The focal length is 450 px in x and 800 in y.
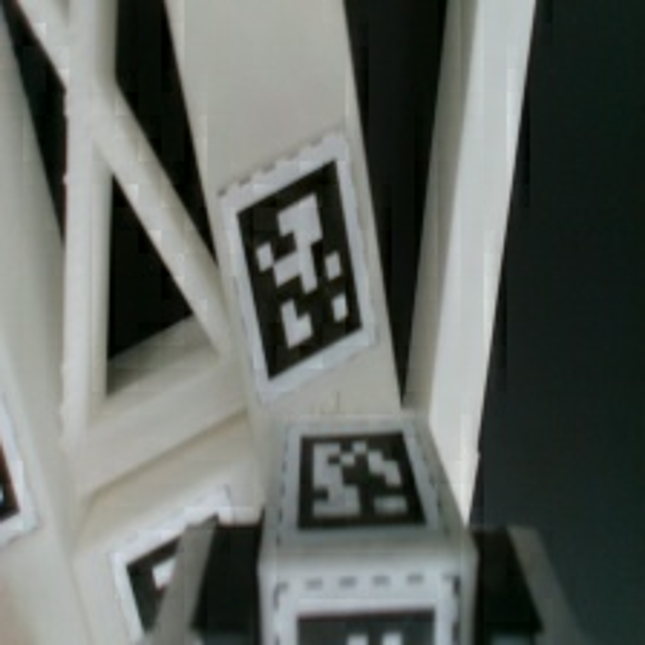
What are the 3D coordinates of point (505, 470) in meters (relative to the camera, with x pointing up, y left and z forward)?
(-0.039, -0.081, 0.206)

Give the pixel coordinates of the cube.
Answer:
(352, 519)

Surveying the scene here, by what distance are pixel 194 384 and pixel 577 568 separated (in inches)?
7.89

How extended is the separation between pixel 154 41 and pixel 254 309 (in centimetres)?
9.3

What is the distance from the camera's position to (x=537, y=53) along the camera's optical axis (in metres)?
0.181

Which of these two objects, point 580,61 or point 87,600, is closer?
point 87,600

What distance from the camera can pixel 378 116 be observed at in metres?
0.173

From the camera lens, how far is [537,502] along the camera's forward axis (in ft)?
0.696

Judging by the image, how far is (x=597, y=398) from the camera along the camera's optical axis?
207 millimetres

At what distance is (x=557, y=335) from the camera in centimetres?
19.9

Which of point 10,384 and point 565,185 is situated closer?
point 10,384

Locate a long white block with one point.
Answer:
[303, 274]

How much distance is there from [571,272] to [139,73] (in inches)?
7.00

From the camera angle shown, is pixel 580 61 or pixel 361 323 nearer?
pixel 361 323

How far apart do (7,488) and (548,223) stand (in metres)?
0.191

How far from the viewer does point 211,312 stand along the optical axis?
0.353ft

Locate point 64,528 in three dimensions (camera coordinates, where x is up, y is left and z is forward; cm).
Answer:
(-2.7, 5.9, 10.3)

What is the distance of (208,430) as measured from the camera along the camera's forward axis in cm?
11.1

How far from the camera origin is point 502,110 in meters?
0.155
